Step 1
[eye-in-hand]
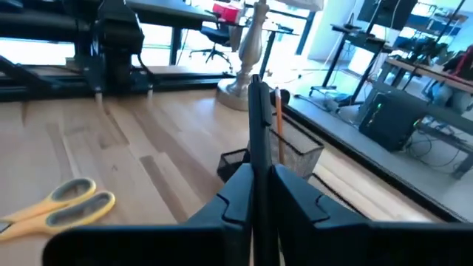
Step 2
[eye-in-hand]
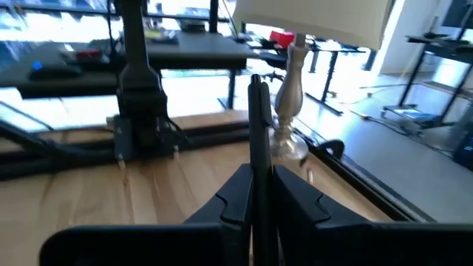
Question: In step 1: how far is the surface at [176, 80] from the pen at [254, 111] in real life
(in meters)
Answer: approximately 0.56 m

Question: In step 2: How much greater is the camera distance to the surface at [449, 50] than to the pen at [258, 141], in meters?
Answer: approximately 2.33 m

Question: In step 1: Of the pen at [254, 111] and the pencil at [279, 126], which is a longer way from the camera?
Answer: the pencil

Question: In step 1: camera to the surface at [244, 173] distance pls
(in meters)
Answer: approximately 0.09 m

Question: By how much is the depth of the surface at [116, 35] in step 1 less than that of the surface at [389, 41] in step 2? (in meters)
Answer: 3.97 m

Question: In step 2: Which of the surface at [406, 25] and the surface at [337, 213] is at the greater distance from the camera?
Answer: the surface at [406, 25]

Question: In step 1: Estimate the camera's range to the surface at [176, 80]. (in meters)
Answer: approximately 0.63 m

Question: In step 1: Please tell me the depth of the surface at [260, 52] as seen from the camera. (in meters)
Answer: approximately 0.58 m

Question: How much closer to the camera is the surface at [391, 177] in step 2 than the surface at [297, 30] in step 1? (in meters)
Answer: 2.87 m

